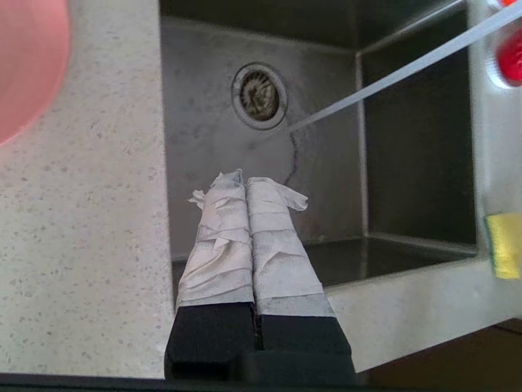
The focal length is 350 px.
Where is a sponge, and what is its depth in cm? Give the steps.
Position in the image: (504, 244)
Endpoints: (504, 213), (513, 278)
Apparent size = √((513 − 504)² + (278 − 213)²) = 66 px
Physical size ≈ 9.6 cm
Depth = focal length × physical size / apparent size = 350 × 9.6 / 66 = 50.9 cm
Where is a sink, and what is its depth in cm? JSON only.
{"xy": [206, 125], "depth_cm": 57.6}
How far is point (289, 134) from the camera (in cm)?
65.2
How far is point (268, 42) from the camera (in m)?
0.629
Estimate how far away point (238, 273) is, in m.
0.083
